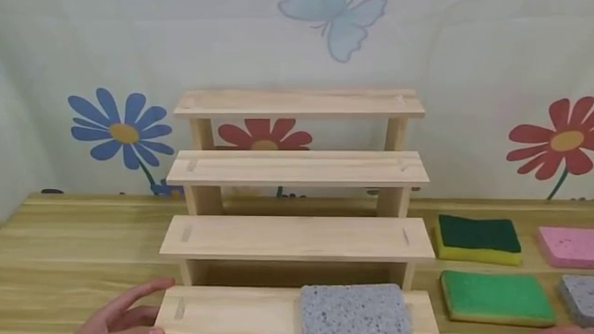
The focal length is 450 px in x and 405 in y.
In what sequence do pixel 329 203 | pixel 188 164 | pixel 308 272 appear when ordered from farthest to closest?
pixel 329 203
pixel 308 272
pixel 188 164

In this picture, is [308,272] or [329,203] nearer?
[308,272]

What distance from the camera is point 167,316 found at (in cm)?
48.5

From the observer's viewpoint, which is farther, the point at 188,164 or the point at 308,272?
the point at 308,272

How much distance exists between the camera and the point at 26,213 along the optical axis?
2.386 ft

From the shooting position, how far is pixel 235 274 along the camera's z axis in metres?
0.598

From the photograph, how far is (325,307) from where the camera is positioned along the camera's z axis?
1.545ft

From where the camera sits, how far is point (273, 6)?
1.726 feet

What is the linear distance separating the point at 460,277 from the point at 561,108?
0.285 m

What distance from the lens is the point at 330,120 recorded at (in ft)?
2.100

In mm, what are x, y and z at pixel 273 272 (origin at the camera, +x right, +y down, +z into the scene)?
(-32, 154, 604)

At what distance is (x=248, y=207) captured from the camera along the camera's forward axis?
2.388 feet

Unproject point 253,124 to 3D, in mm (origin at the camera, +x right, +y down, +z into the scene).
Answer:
(-62, -68, 643)

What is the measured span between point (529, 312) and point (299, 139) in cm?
37.1

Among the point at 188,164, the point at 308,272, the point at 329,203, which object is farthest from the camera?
the point at 329,203

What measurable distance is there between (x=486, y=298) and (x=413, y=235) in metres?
0.136

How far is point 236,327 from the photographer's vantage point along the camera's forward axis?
1.562 ft

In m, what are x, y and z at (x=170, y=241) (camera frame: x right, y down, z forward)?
(-0.141, 0.092, 0.505)

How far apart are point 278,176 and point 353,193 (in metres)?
0.263

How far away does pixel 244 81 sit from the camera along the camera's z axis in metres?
0.589

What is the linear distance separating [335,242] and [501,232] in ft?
0.906

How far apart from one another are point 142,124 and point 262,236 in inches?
10.90
